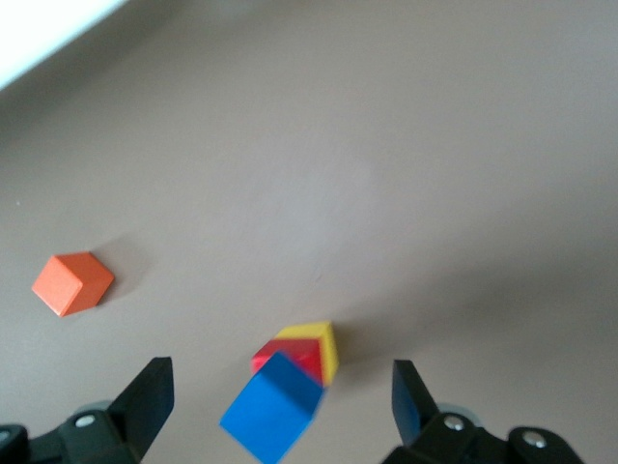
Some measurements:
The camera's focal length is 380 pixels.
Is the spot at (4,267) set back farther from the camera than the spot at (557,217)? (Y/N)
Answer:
Y
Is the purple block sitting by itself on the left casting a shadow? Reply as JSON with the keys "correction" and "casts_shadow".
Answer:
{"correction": "The block by itself on the left is orange, not purple.", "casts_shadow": true}
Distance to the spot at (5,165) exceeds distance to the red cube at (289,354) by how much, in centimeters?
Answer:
16.3
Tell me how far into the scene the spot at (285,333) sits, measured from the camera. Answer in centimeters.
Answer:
37.5
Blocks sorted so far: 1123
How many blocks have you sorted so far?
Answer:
1123 blocks
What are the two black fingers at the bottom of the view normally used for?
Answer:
They are normally used to grip and hold objects.
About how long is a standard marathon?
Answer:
A standard marathon is about 42.2 kilometres long.
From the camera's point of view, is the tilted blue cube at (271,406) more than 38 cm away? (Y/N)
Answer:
N
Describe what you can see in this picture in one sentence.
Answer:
Blue, red and yellow blocks are grouped together between two black gripper fingers, with an orange block off to the left on a plain greyish surface.
